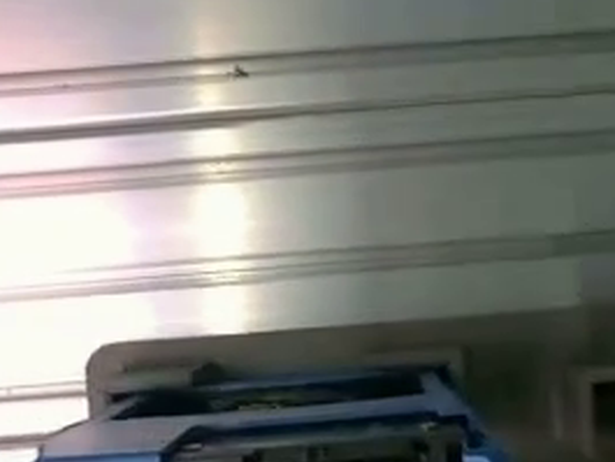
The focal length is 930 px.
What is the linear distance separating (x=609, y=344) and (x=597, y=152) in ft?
0.249

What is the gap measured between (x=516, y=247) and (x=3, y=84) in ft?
0.697

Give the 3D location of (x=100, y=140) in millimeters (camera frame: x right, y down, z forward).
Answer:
(-81, -36, 370)

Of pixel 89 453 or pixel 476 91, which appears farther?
pixel 476 91

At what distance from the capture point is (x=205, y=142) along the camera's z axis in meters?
0.367

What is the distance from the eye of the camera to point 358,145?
0.364 m

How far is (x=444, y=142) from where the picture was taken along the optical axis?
1.186ft

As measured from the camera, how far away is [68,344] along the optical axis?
367 millimetres

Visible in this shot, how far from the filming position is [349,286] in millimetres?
361

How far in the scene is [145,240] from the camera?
1.204ft

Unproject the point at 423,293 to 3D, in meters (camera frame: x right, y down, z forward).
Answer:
(0.046, 0.024, 0.359)

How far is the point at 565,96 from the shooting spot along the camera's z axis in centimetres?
35.9

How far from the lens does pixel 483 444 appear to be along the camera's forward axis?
0.665ft

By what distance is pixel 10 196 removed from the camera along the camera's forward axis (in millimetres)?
371

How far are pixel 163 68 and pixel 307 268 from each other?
9.7 centimetres

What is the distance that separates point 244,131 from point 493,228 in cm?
10.5

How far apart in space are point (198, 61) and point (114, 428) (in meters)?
0.167

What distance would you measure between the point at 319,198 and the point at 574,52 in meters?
0.117

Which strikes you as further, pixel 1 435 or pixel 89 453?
pixel 1 435

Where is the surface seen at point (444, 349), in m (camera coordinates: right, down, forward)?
(0.053, 0.045, 0.350)

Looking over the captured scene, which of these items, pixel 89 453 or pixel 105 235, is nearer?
pixel 89 453
